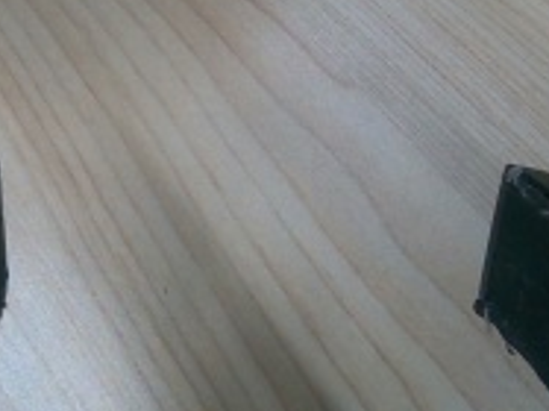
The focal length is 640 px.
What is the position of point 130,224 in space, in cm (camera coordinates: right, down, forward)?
(-3.6, 0.5, 15.7)

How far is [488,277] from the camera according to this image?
4.01 inches

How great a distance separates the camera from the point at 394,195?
0.159 m

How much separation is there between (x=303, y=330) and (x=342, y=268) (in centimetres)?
1.7

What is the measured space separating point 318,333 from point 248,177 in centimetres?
4.1

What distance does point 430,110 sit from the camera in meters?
0.166

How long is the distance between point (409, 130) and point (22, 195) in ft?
0.330

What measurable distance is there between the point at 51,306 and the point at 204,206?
0.146 feet

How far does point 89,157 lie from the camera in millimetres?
164

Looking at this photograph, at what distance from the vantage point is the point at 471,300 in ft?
0.493

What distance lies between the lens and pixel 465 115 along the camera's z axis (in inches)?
6.51

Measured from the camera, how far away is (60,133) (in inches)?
6.55

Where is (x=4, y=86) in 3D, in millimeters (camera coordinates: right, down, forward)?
(-77, -34, 172)

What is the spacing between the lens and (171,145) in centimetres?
16.5

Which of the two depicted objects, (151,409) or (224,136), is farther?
(224,136)

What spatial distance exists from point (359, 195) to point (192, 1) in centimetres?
7.4

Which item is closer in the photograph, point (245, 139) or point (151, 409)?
point (151, 409)

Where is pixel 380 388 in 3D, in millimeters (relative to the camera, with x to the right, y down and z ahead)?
(22, 39, 144)

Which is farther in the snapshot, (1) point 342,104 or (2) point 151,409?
(1) point 342,104

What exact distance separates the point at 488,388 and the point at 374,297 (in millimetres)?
29

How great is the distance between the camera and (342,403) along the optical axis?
14.3 cm
